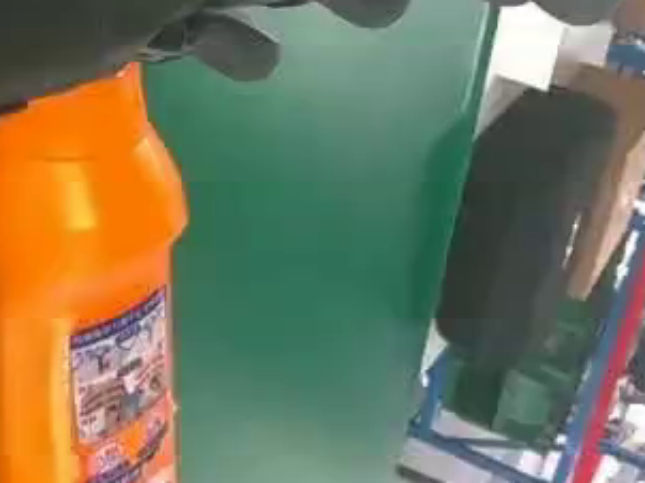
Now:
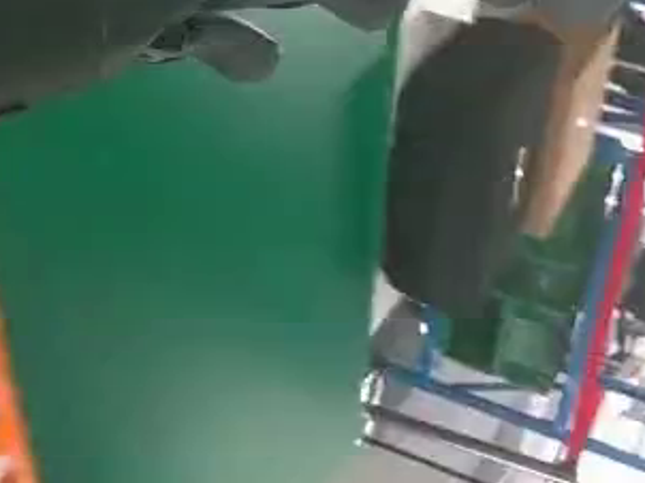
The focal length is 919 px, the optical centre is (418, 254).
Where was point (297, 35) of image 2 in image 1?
[402, 94]
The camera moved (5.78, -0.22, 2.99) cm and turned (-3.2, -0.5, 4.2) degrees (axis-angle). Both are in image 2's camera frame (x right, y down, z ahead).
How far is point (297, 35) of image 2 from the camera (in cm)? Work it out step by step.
Same point in image 1: (402, 94)
Lens distortion: small
Corrected for the turn = (402, 94) rotated by (3.2, 0.5, -4.2) degrees = (396, 42)
Shift in x = 396 - 297 = 99 px
Pixels from centre = 396 - 418 = -22 px
Depth = (focal length × move right - pixels from centre × move ahead) / shift = (919 × 5.78 - (-22) × 2.99) / 99 = (5311.82 - (-65.78)) / 99 = 5377.6 / 99 = 54.3 cm
